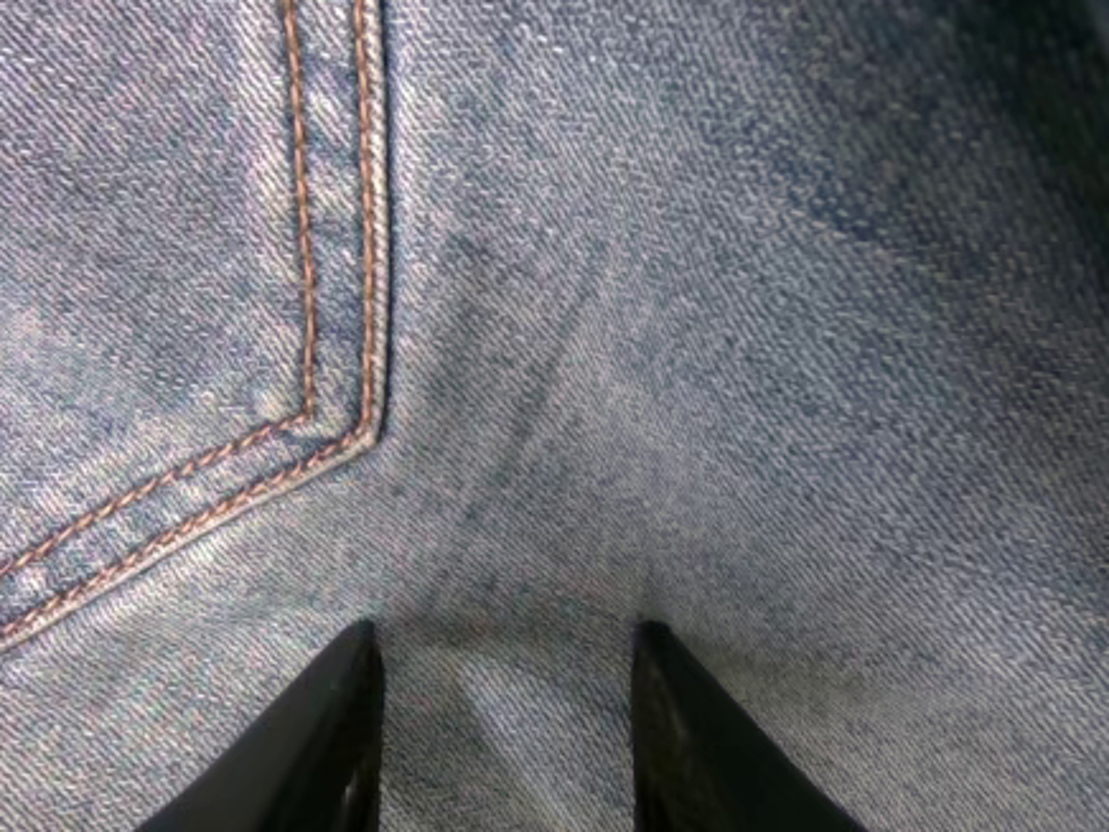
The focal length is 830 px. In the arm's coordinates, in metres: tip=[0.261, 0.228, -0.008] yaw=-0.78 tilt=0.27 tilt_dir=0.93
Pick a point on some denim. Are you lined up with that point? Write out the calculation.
Denim: at (855, 398)
Where the gripper would land: (510, 630)
Error right in the picture ≈ 0.040 m
Error up in the picture ≈ 0.031 m
Picture right, in the arm's axes = (cos(yaw), sin(yaw)) = (cos(-0.78), sin(-0.78)) = (0.711, -0.703)
Picture up, in the arm's axes = (-sin(yaw), cos(yaw)) = (0.703, 0.711)
Move = error right × picture right + error up × picture up = 0.040 × (0.711, -0.703) + 0.031 × (0.703, 0.711) = (0.050, -0.006) m
Goal = tip + move = (0.261, 0.228) + (0.050, -0.006) = (0.311, 0.222) m
Distance to move = √(0.050² + (-0.006)²) = 0.050 m
Lined up (within 0.02 m)? 0.050 ≥ 0.02, so no
